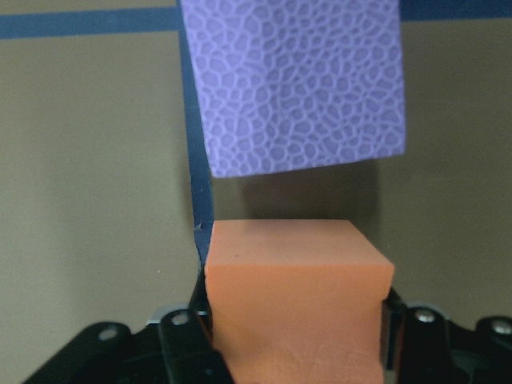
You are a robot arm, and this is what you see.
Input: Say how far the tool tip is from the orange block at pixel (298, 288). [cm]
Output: Looks like 4.2 centimeters.
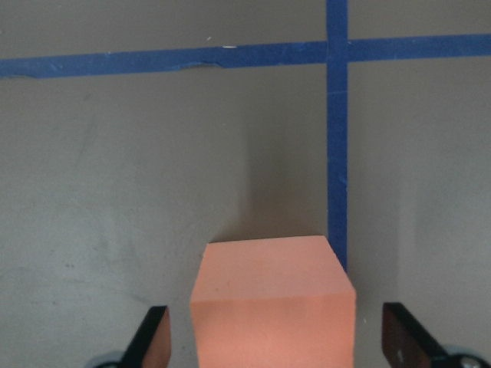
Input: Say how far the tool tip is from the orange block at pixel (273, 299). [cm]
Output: Looks like 3.4 centimeters.
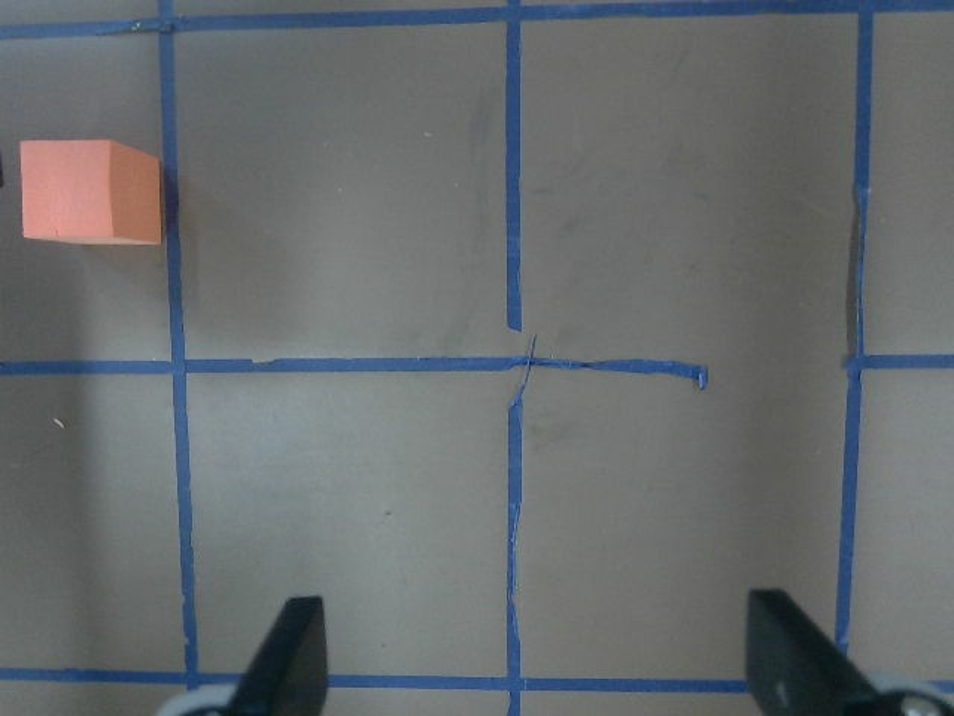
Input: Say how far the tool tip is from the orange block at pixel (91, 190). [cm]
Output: Looks like 40.9 centimeters.
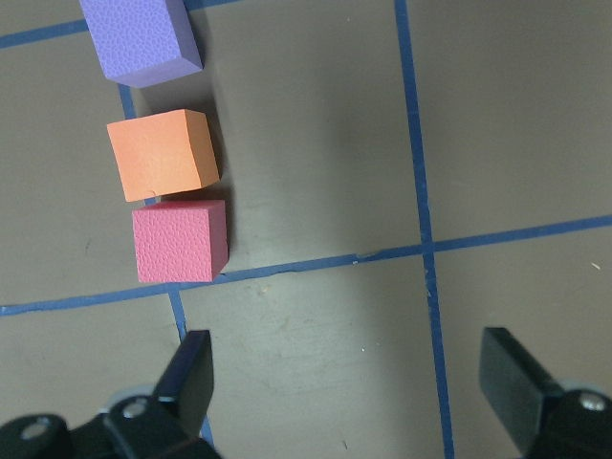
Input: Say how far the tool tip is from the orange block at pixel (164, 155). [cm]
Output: Looks like 23.5 centimeters.
